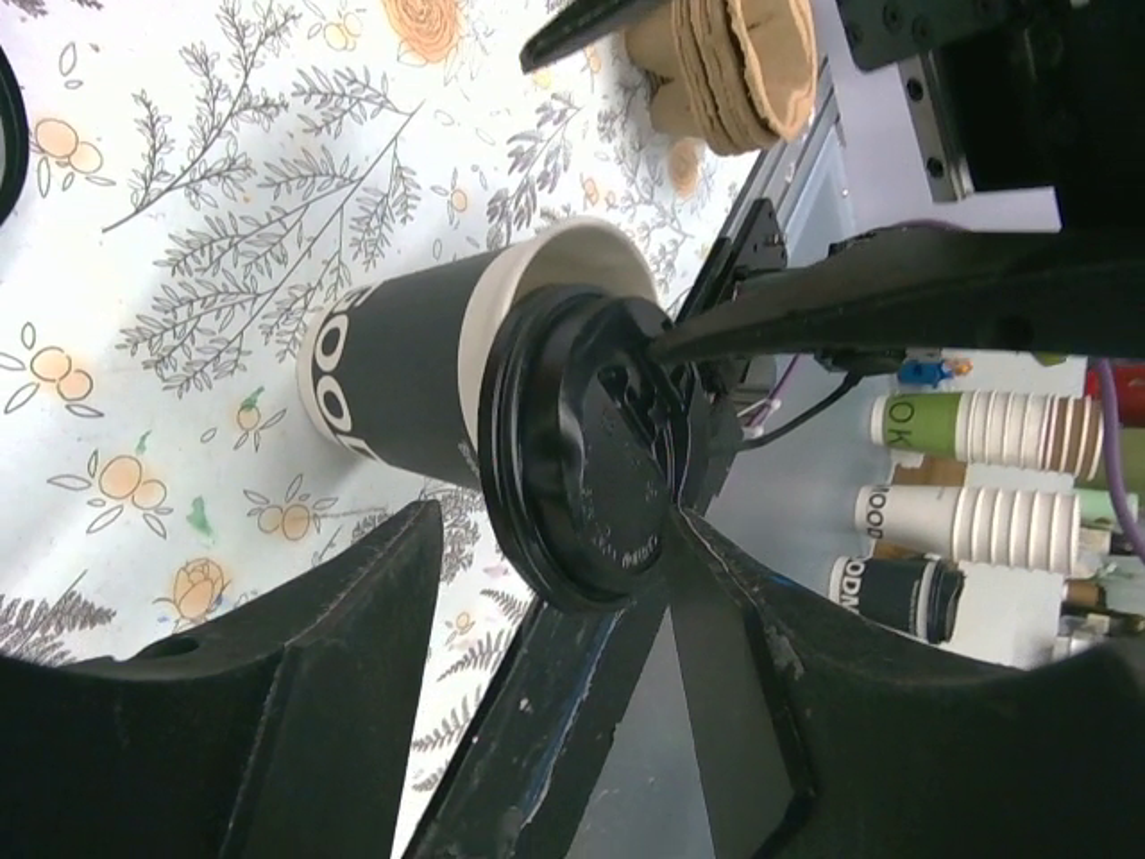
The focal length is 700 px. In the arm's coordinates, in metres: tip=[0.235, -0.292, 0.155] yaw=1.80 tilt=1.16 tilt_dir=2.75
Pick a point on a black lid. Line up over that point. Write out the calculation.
Black lid: at (582, 433)
Spot straight below the gripper: (499, 514)
Offset right in the image ≈ 0.018 m
Offset up in the image ≈ 0.018 m
Image right, in the arm's axes = (cos(yaw), sin(yaw)) = (cos(1.80), sin(1.80)) = (-0.227, 0.974)
Image up, in the arm's axes = (-sin(yaw), cos(yaw)) = (-0.974, -0.227)
Move = offset right × image right + offset up × image up = 0.018 × (-0.227, 0.974) + 0.018 × (-0.974, -0.227) = (-0.022, 0.013) m
Goal = tip + move = (0.235, -0.292) + (-0.022, 0.013) = (0.213, -0.279) m
Length of the move = √((-0.022)² + 0.013²) = 0.026 m
Lined up to begin with (within 0.02 m)? 0.026 ≥ 0.02, so no
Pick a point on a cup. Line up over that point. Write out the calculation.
Cup: at (390, 358)
Spot straight below the gripper: (499, 514)
Offset right in the image ≈ 0.017 m (measured in the arm's xy plane; from this camera angle, the point appears left of the landing spot)
Offset up in the image ≈ 0.039 m
Image right, in the arm's axes = (cos(yaw), sin(yaw)) = (cos(1.80), sin(1.80)) = (-0.227, 0.974)
Image up, in the arm's axes = (-sin(yaw), cos(yaw)) = (-0.974, -0.227)
Move = offset right × image right + offset up × image up = 0.017 × (-0.227, 0.974) + 0.039 × (-0.974, -0.227) = (-0.042, 0.008) m
Goal = tip + move = (0.235, -0.292) + (-0.042, 0.008) = (0.193, -0.284) m
Length of the move = √((-0.042)² + 0.008²) = 0.043 m
Lined up to begin with (within 0.02 m)? 0.043 ≥ 0.02, so no
